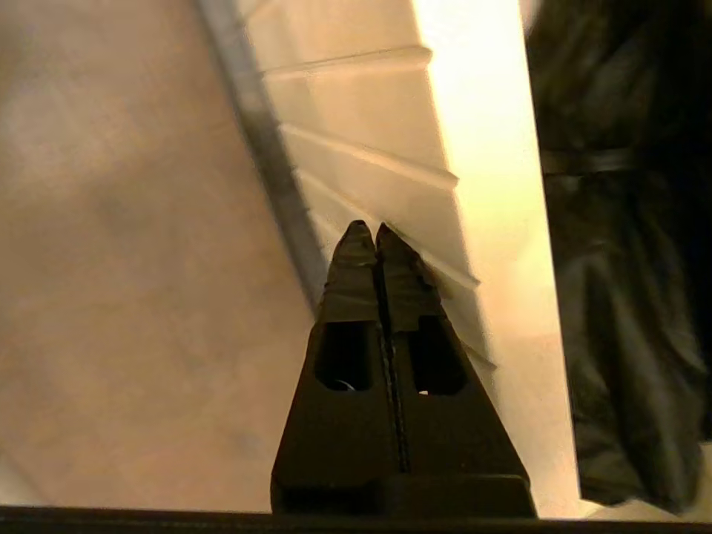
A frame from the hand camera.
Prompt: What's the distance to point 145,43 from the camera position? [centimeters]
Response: 42.9 centimeters

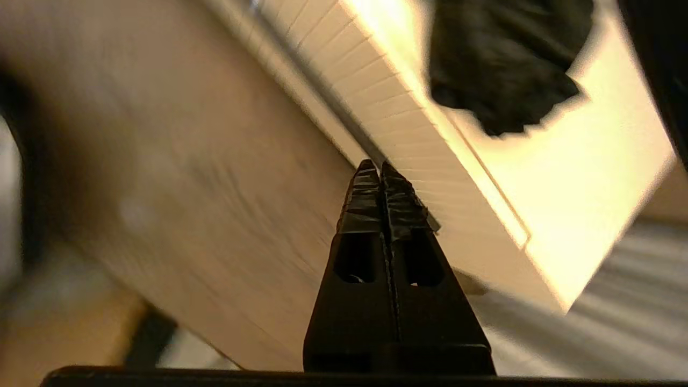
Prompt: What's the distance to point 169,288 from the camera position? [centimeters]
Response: 65.0 centimeters

